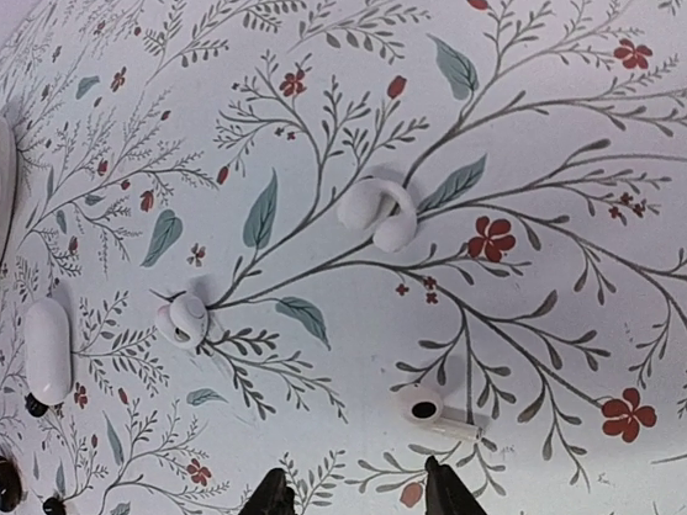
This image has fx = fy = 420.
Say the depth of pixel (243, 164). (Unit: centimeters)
17.6
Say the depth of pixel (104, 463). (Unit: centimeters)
20.2
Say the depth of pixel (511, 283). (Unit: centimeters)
12.8
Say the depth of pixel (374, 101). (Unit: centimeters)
15.4
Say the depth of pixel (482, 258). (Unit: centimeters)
13.3
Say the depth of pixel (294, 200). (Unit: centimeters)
16.4
